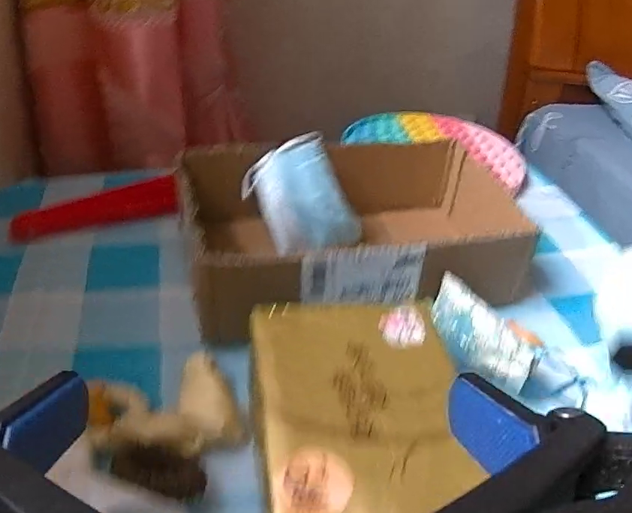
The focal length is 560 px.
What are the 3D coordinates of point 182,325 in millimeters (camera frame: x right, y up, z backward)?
(-87, -45, -355)

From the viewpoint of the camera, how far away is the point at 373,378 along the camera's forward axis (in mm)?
245

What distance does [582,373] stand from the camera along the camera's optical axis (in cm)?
33.7

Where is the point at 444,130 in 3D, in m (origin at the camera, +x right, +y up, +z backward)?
(0.150, 0.144, -0.625)

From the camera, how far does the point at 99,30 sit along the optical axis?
515 millimetres

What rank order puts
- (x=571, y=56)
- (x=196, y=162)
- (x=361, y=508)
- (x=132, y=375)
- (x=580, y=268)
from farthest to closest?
(x=571, y=56) > (x=580, y=268) > (x=196, y=162) > (x=132, y=375) > (x=361, y=508)

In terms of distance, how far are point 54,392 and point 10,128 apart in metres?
0.522

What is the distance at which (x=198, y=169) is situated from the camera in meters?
0.401

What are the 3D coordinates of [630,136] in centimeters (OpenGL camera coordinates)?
(66.4, 24.4, -102.1)

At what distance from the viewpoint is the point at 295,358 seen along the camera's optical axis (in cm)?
25.4

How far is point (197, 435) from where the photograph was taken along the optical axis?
0.269 metres

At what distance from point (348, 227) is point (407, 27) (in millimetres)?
924

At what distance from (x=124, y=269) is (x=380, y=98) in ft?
3.245

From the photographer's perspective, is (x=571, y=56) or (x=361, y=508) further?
(x=571, y=56)

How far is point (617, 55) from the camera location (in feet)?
3.633

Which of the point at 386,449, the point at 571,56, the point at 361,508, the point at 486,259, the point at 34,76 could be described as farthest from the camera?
the point at 571,56

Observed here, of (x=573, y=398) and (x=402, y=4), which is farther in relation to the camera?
(x=402, y=4)

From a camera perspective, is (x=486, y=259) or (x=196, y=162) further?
(x=196, y=162)

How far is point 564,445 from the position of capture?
0.279 ft

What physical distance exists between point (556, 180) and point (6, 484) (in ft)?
3.714

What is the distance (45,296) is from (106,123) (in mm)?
295

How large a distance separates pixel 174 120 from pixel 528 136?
2.766 ft

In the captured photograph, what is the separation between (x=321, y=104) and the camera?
1.238 metres
